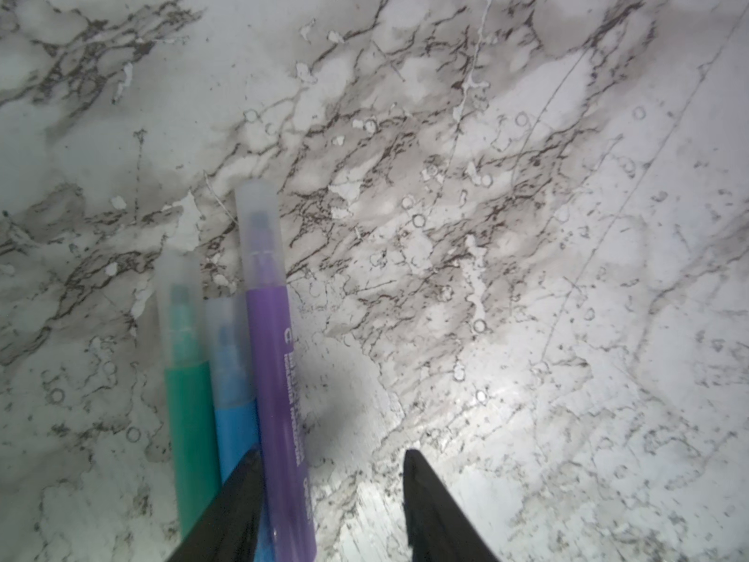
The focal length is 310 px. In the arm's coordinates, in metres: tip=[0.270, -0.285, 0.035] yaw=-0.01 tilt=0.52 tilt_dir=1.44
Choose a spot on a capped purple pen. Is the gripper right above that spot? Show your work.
Capped purple pen: at (279, 389)
Where the gripper would land: (324, 428)
Error right in the image ~ -0.017 m
Error up in the image ~ 0.018 m
Image right, in the arm's axes = (cos(yaw), sin(yaw)) = (cos(-0.01), sin(-0.01)) = (1.000, -0.010)
Image up, in the arm's axes = (-sin(yaw), cos(yaw)) = (0.010, 1.000)
Move = error right * image right + error up * image up = -0.017 * (1.000, -0.010) + 0.018 * (0.010, 1.000) = (-0.017, 0.018) m
New position = tip + move = (0.270, -0.285) + (-0.017, 0.018) = (0.253, -0.267) m
Distance to move = sqrt((-0.017)**2 + 0.018**2) = 0.025 m
Lined up (within 0.02 m)? 0.025 >= 0.02, so no
